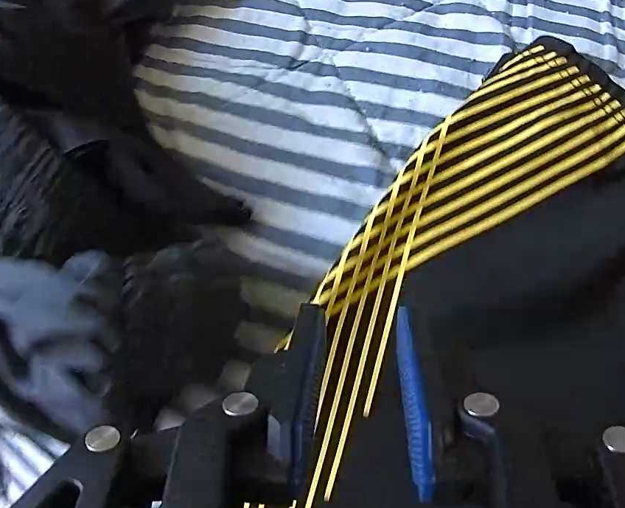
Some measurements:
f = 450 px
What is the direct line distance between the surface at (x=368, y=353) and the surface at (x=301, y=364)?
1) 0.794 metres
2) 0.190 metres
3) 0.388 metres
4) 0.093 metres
4
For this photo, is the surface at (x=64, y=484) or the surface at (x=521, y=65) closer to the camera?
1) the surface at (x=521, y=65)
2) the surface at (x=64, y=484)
2
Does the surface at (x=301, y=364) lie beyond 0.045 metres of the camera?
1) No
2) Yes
2
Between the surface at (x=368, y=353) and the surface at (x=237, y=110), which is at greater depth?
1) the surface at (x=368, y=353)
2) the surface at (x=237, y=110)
2
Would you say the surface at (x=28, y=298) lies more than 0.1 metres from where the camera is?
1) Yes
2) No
1
